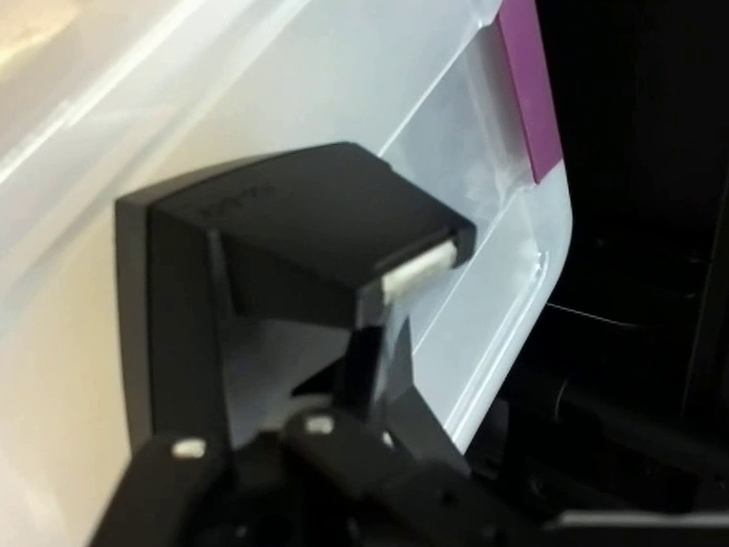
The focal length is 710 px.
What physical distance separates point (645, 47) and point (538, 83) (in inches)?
12.65

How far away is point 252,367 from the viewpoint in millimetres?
154

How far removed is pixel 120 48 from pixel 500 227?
0.212 m

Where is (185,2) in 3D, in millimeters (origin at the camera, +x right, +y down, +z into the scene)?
(-39, -60, 162)

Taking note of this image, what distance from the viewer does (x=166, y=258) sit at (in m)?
0.149

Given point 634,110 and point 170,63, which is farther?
point 634,110

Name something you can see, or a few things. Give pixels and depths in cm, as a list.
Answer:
- dispenser (298, 215): 15.0 cm

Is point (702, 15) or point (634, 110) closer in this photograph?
point (702, 15)

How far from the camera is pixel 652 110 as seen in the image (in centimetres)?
58.9

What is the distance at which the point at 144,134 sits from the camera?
16.4 centimetres

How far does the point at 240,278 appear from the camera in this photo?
0.474 feet

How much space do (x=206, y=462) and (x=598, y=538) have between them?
55 mm

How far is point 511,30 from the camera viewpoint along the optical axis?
10.79 inches

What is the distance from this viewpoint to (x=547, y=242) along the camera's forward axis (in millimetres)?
375

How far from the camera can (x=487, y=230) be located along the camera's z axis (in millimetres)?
322

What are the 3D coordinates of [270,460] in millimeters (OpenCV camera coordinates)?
(-14, 29, 114)

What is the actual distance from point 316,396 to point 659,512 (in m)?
0.690

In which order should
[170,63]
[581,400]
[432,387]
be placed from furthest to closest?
[581,400], [432,387], [170,63]
